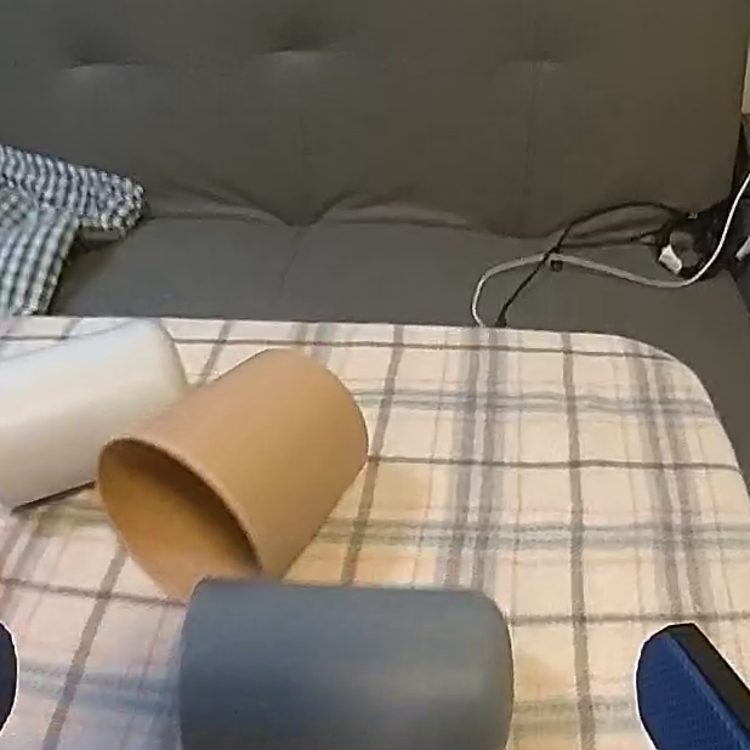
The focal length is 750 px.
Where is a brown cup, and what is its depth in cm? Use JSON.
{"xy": [234, 476], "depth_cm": 25.7}
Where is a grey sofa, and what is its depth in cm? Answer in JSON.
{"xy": [356, 125], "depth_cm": 90.9}
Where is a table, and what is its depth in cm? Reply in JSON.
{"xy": [573, 466], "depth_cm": 36.0}
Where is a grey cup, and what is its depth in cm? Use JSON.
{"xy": [342, 703], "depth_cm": 20.9}
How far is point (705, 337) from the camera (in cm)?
76.8
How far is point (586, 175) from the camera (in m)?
0.890
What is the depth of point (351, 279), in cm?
86.6
